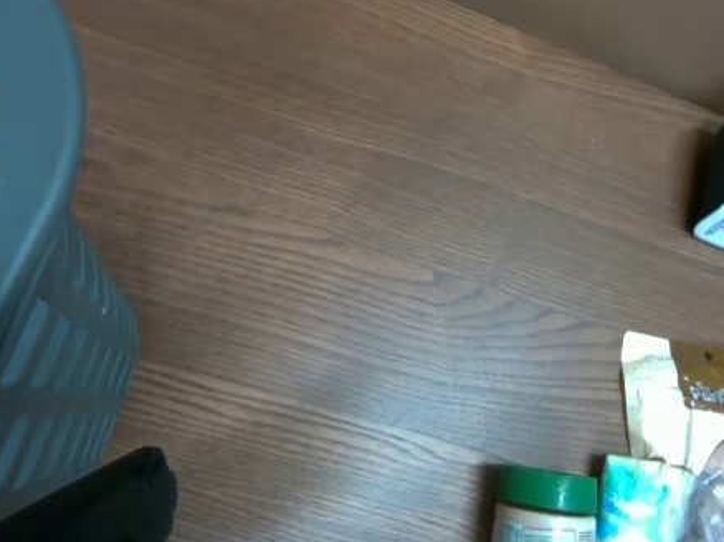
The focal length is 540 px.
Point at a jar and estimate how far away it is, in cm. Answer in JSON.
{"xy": [549, 499], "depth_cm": 34.3}
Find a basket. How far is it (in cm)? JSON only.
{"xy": [15, 294], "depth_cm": 10.3}
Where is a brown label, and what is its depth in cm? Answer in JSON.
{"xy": [709, 367], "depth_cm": 45.3}
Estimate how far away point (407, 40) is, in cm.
47.0
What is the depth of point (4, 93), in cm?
10.7
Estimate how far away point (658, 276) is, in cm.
47.8
